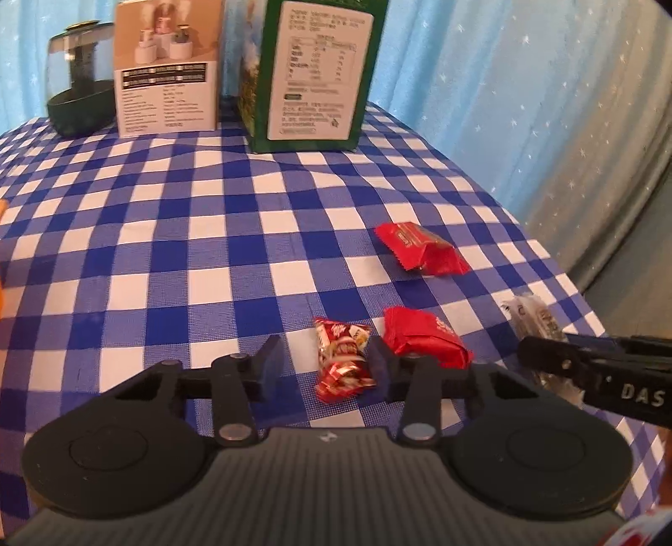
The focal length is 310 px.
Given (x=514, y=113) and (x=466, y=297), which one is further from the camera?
(x=514, y=113)

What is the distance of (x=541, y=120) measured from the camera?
603mm

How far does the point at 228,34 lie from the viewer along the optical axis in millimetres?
330

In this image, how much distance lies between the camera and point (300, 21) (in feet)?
0.746

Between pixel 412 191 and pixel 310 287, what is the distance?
174 mm

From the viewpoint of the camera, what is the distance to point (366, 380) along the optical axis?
0.146 meters

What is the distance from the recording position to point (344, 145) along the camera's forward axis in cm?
34.8

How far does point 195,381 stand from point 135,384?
0.062 ft

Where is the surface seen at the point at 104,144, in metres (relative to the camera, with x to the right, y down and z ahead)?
(-0.280, -0.152, 0.298)

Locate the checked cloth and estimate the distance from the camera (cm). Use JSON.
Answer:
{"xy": [167, 251], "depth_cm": 20.2}

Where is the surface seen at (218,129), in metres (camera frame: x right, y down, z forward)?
(-0.138, -0.172, 0.353)

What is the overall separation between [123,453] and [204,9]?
0.389 meters

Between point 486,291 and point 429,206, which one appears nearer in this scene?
point 486,291

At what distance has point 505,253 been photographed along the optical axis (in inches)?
10.91

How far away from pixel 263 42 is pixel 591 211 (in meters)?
1.061

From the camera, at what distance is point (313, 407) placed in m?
0.151

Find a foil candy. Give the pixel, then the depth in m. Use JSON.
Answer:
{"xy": [342, 360], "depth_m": 0.146}

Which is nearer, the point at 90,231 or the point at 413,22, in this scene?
the point at 90,231

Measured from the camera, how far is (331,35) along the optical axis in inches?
9.71
